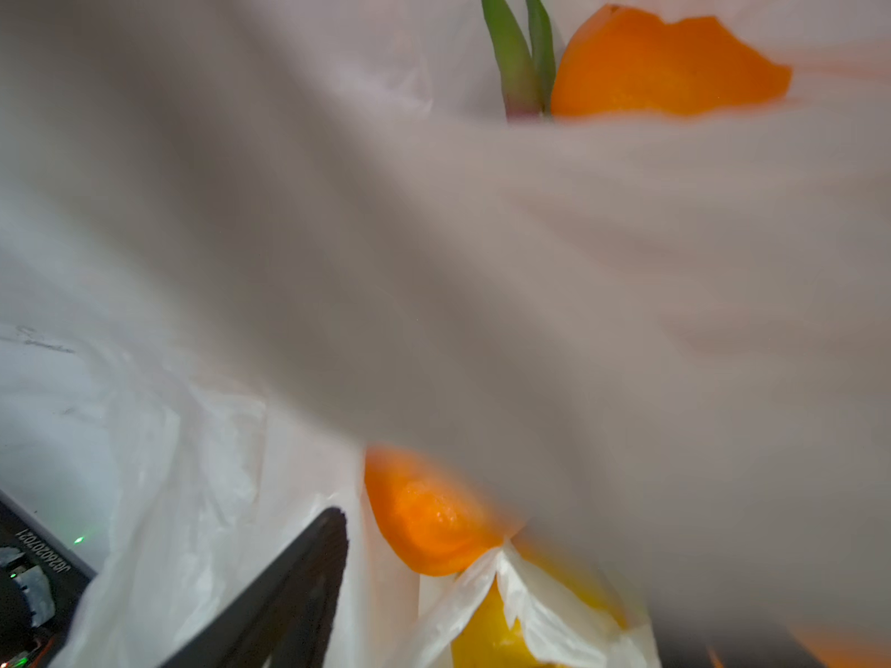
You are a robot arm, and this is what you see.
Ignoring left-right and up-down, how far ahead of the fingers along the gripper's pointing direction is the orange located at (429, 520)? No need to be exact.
That'd be 3 cm.
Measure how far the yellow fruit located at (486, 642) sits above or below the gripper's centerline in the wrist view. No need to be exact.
Shift 8 cm down to line up.
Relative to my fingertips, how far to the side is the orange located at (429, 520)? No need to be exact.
I'd say 2 cm to the left.
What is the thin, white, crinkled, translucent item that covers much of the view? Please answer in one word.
Bag
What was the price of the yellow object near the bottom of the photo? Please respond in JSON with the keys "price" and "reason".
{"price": null, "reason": "The price cannot be determined from the photo."}
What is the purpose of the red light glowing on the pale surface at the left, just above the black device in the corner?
The light on that surface is green rather than red, and its purpose is not evident from the photo.
